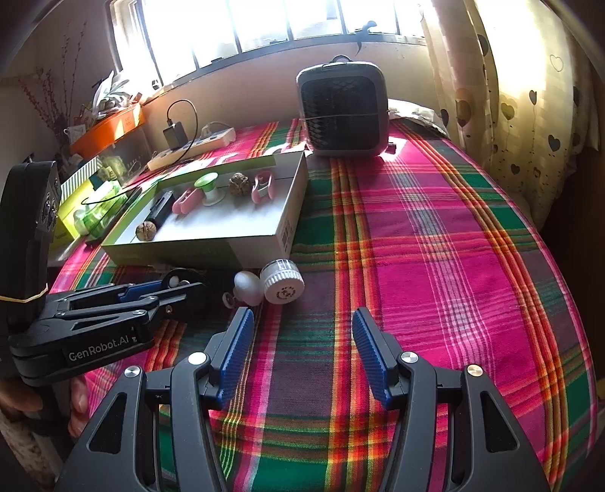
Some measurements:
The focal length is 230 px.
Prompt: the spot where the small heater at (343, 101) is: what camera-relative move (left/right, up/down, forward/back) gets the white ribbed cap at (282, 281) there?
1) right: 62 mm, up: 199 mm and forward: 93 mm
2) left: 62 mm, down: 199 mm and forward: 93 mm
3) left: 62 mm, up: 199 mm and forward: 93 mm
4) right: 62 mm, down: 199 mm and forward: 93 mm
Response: 1) right: 62 mm, up: 199 mm and forward: 93 mm

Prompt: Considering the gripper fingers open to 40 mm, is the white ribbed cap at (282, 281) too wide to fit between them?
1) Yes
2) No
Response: 2) No

